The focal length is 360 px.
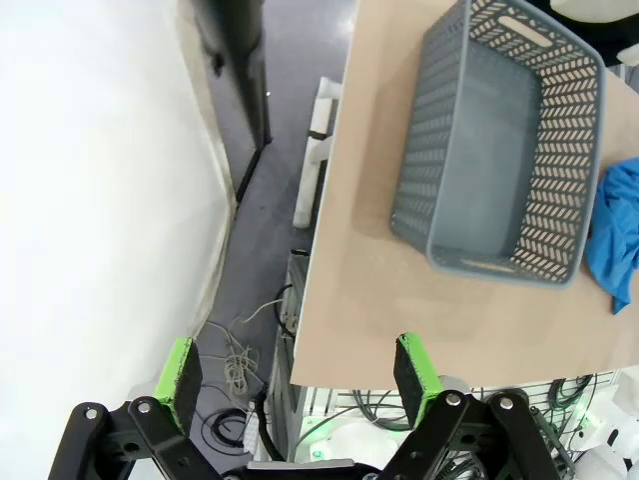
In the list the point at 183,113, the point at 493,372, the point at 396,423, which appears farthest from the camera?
the point at 183,113

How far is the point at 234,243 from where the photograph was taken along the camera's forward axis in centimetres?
130.0

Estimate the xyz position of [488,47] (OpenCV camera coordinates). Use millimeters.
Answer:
(233, -267, 407)

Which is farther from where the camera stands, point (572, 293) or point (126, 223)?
point (572, 293)

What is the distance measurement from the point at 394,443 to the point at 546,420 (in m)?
0.485

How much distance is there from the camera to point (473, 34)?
0.385 metres

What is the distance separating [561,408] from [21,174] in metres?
1.221

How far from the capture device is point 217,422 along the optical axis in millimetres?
1416

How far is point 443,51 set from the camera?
1.072ft

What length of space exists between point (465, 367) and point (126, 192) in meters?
0.574

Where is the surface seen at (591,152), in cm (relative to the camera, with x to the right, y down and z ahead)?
(33.6, -11.1, 34.5)

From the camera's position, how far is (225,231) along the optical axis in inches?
46.43

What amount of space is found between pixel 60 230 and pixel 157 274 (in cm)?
30.8

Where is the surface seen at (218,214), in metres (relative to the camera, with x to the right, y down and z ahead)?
(-0.308, -0.086, 1.081)

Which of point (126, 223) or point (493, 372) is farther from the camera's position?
point (493, 372)

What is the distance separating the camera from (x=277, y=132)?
4.083 feet

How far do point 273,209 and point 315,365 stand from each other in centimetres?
89.6

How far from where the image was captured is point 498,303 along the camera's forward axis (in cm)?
49.3

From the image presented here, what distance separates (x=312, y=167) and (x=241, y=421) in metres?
1.107

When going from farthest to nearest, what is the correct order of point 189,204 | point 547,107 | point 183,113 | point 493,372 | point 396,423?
point 183,113, point 189,204, point 396,423, point 493,372, point 547,107

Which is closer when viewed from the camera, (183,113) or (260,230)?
(183,113)

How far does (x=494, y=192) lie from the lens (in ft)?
1.477

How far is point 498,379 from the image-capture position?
52.5 centimetres
